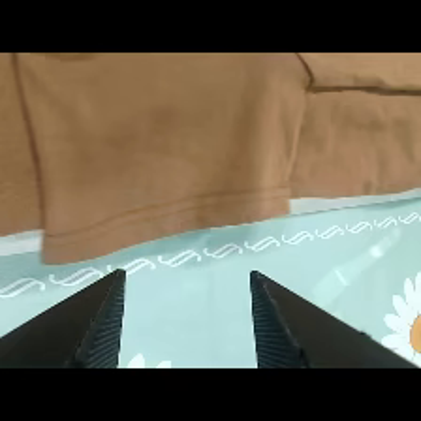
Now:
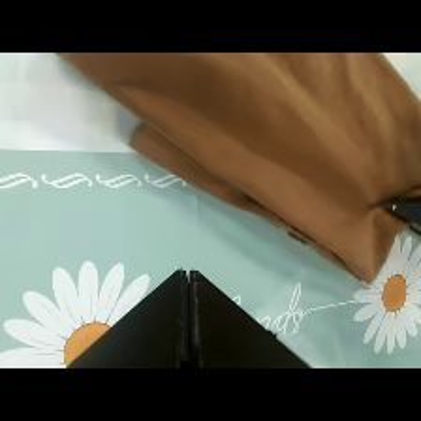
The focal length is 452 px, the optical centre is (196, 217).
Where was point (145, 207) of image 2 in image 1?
[162, 291]
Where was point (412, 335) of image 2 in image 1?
out of view
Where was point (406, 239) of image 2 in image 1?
out of view
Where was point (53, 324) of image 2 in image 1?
out of view
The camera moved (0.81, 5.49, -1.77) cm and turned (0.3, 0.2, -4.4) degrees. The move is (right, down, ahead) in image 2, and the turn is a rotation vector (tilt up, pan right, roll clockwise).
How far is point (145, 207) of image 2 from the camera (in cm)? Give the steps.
Same point in image 1: (162, 291)
Lens distortion: small
With the camera's turn undone = (162, 291) rotated by (-0.3, -0.2, 4.4) degrees = (155, 291)
Shift in y = 291 - 207 = 84 px
Pixels from centre = 291 - 217 = 74 px
Depth = (focal length * move down - pixels from centre * move ahead) / shift = (452 * 5.49 - 74 * (-1.77)) / 84 = (2481.48 - (-130.98)) / 84 = 2612.46 / 84 = 31.1 cm
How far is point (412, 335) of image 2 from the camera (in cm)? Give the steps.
Same point in image 1: out of view, so can't triangulate
Estimated depth ~ 47.2 cm
